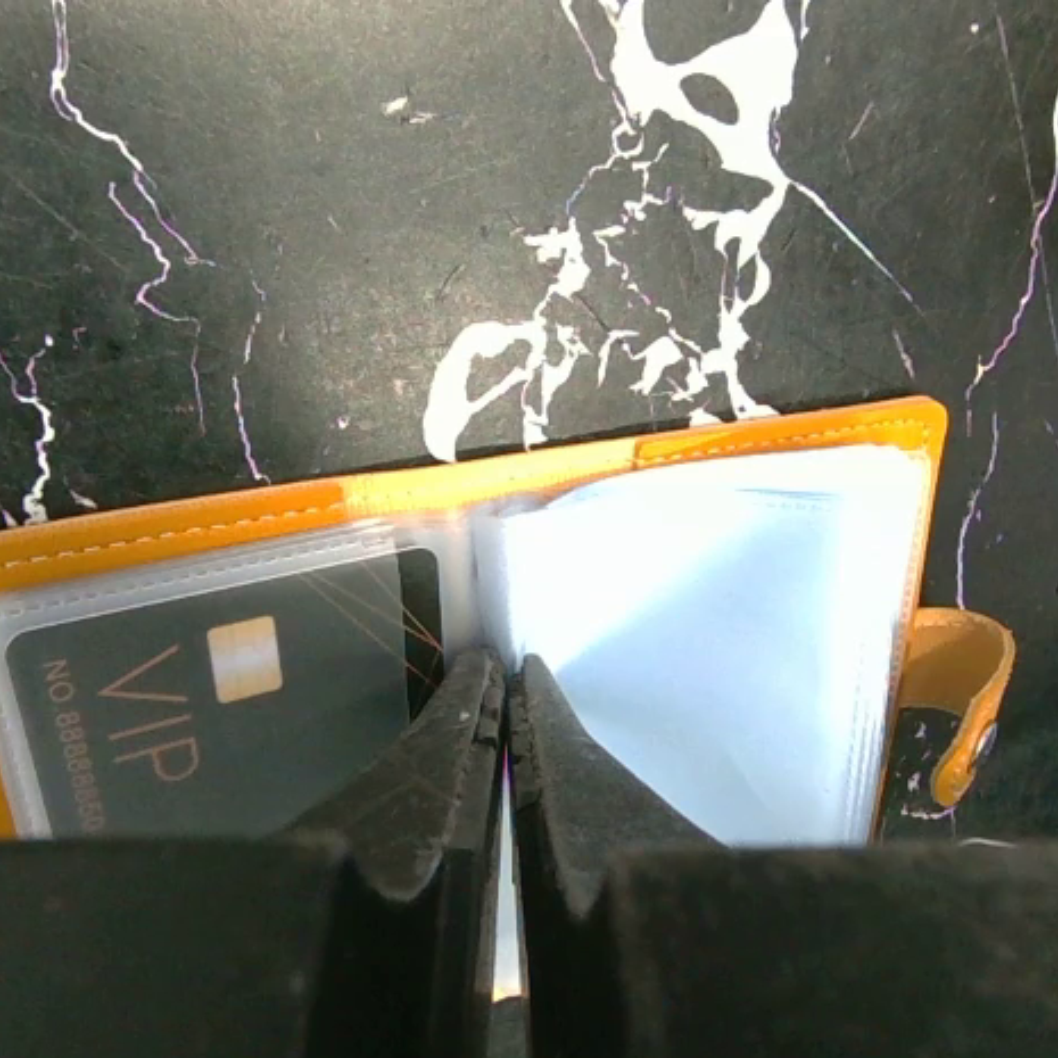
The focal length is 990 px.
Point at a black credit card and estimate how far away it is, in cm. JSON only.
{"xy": [217, 704], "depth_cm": 13.0}
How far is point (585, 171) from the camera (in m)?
0.127
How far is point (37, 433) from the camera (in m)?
0.114
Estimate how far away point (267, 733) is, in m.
0.135
